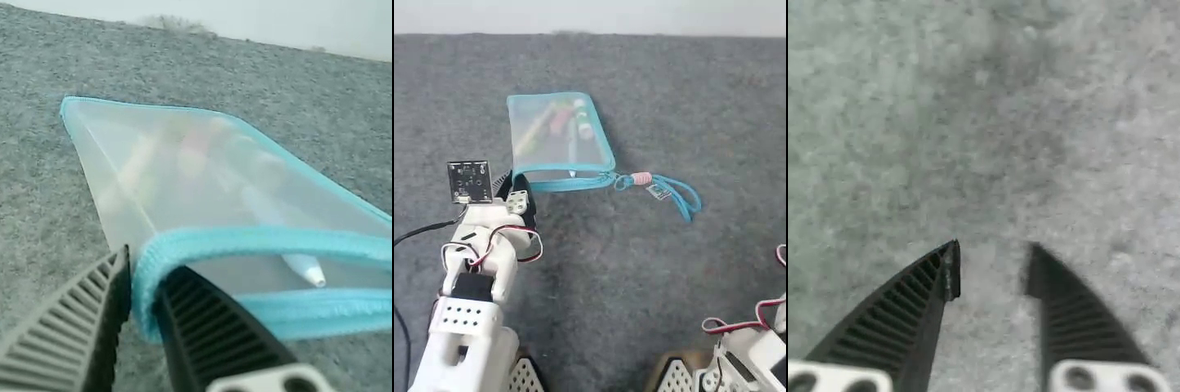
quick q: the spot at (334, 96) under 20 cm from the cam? no
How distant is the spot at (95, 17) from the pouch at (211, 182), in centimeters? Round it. about 22 cm
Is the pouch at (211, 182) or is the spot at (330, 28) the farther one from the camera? the spot at (330, 28)
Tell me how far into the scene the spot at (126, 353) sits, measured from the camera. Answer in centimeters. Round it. about 19 cm
